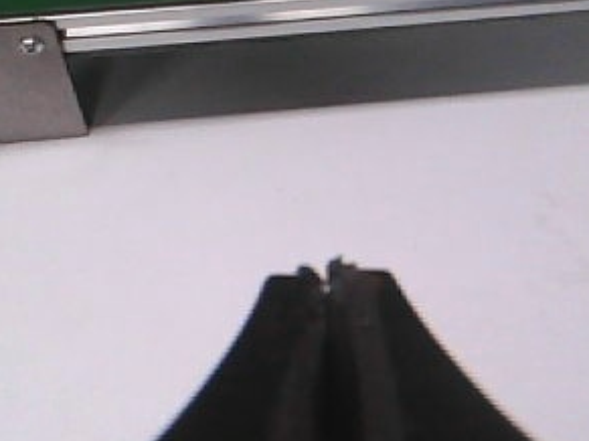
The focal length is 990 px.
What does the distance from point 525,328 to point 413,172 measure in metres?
0.07

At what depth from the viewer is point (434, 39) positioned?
0.40 meters

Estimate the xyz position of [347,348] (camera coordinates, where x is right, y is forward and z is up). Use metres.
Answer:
(0.005, 0.103, -0.013)

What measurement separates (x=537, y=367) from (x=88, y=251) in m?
0.16

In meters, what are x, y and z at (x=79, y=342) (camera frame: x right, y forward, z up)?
(-0.072, 0.342, -0.040)

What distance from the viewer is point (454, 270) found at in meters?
0.35

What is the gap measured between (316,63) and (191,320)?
4.57 inches

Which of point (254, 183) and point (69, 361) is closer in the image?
point (69, 361)

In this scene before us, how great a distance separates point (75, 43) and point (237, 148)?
7.7 centimetres

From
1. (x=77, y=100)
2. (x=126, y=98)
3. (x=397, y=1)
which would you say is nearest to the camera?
(x=397, y=1)

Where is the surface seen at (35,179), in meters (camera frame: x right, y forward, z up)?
(-0.095, 0.369, 0.016)

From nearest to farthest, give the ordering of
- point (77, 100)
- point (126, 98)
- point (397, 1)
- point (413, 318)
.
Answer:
point (413, 318), point (397, 1), point (77, 100), point (126, 98)

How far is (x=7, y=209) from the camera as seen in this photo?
14.31 inches

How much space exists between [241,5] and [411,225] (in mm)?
102

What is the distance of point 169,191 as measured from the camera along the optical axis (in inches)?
14.48

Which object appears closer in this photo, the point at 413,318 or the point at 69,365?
the point at 413,318

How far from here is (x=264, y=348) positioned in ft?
0.33

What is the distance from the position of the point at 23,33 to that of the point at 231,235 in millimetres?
101

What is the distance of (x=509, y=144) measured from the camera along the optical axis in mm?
378

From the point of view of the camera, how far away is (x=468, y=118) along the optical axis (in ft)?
1.26

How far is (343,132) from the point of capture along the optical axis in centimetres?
38.0

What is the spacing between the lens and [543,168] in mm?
373

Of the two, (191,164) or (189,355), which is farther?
(191,164)
